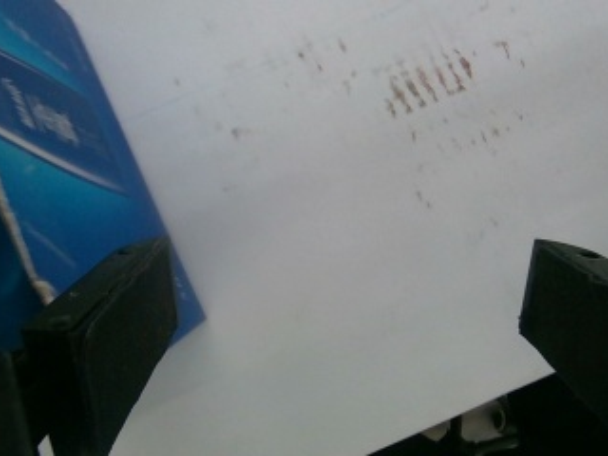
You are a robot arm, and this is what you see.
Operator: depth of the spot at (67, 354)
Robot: 61 mm
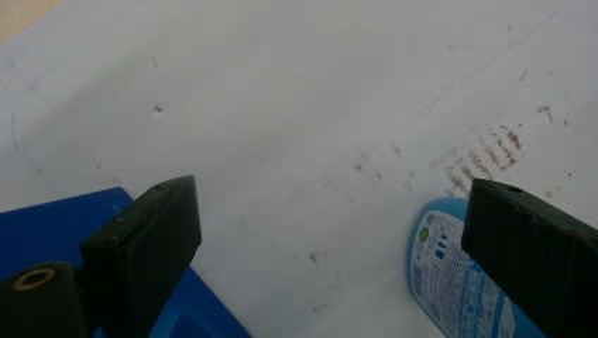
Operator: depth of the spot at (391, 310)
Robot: 242 mm
